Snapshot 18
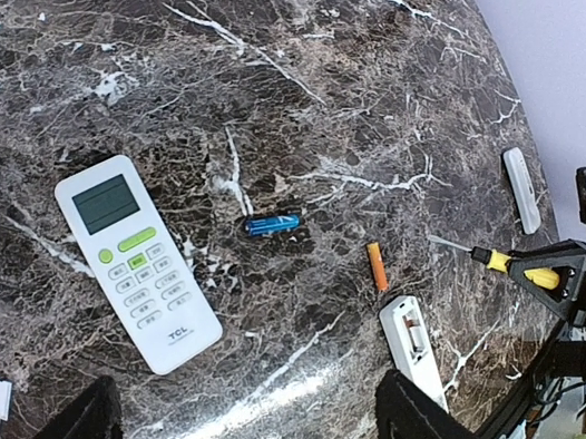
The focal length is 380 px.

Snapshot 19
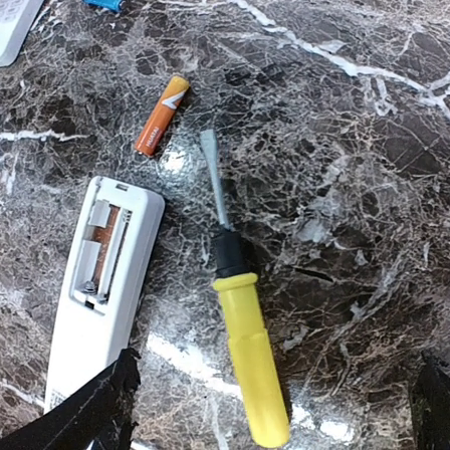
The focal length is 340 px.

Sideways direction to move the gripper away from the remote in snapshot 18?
Right.

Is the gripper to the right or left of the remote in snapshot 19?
Right.

